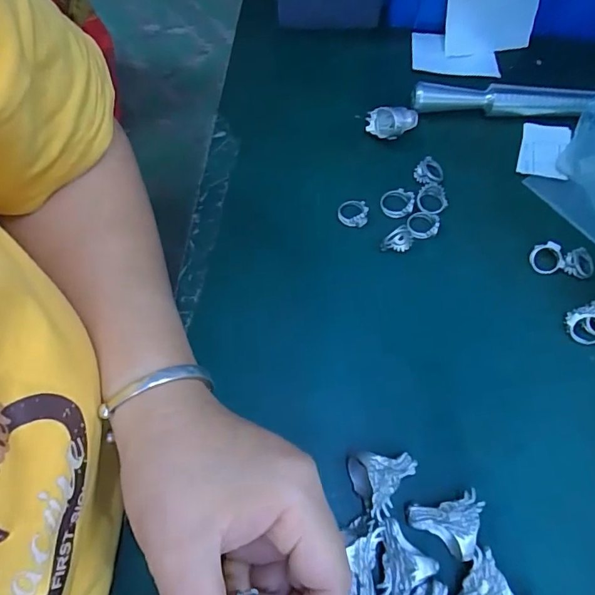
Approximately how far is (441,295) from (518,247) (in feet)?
0.232

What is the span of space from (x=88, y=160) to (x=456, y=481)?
0.849 feet

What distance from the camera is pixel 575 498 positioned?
0.270 metres

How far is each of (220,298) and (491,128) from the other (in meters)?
0.256

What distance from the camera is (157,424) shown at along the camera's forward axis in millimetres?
185

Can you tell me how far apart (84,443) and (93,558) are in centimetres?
7.9

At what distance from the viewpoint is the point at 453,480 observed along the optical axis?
267 mm

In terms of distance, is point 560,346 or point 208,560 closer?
point 208,560

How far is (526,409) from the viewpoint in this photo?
0.942 feet

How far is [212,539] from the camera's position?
169mm

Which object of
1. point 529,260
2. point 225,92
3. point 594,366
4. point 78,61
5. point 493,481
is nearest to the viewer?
point 78,61

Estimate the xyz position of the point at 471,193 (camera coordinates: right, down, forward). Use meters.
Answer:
(0.130, -0.077, 0.352)

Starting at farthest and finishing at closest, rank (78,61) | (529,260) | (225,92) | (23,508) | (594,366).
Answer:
(225,92) > (529,260) > (594,366) > (78,61) > (23,508)

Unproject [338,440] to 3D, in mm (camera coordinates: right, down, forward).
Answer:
(24, 84, 278)

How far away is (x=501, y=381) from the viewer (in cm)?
29.5

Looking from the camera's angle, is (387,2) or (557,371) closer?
(557,371)

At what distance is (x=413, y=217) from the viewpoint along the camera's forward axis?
0.339 m

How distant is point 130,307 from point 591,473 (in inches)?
10.75

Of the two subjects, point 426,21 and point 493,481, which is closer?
point 493,481

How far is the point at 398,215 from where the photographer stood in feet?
1.114

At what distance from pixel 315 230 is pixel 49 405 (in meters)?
0.215

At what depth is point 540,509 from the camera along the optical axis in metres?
0.266

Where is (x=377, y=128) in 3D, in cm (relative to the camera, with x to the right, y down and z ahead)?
(6.2, -13.0, 36.3)
